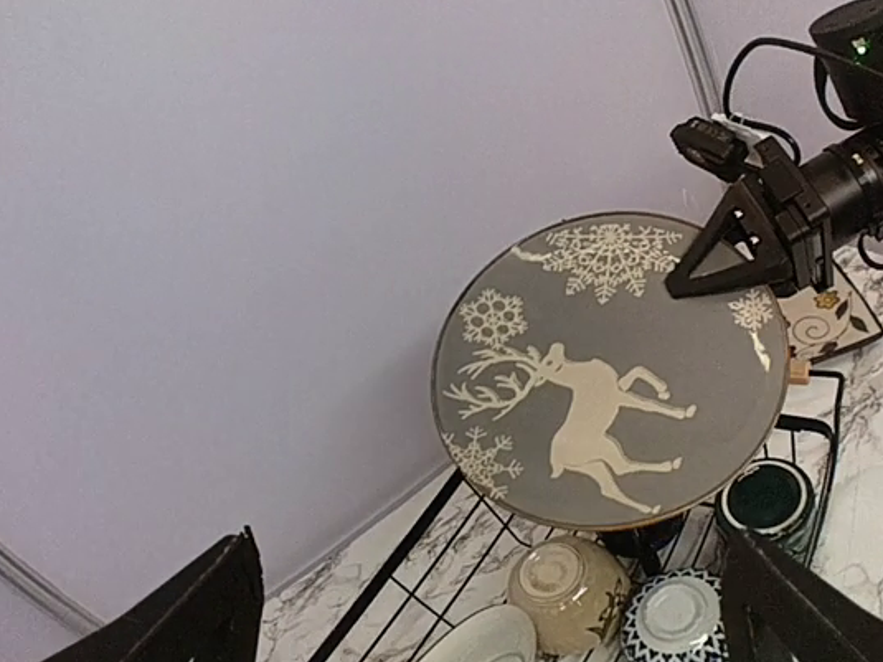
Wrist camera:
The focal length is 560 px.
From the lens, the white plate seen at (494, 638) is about 33.9 centimetres away.
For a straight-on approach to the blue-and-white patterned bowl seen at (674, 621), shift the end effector 14.4 centimetres right and 29.8 centimetres down.
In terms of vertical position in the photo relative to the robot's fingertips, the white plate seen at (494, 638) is further down.
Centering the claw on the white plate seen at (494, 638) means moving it 0.6 centimetres right and 28.3 centimetres down.
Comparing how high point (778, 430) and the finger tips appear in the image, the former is higher.
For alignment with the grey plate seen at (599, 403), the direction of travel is right.
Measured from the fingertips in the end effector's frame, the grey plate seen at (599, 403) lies 6.3 centimetres right, 10.1 centimetres down and 18.5 centimetres forward.
